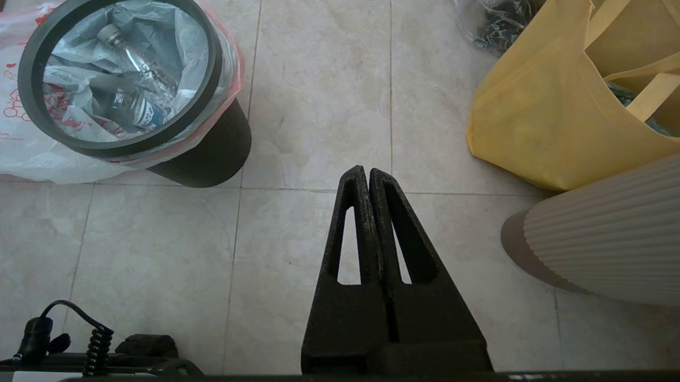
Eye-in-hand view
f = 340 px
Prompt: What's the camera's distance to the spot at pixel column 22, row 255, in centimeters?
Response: 66.4

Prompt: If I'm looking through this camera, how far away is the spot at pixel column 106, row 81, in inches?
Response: 20.6

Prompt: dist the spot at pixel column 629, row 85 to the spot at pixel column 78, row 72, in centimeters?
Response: 78.2

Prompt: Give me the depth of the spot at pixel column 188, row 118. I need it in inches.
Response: 17.6

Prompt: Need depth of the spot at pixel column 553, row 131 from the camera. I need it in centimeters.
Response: 53.6

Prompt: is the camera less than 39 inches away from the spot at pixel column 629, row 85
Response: yep

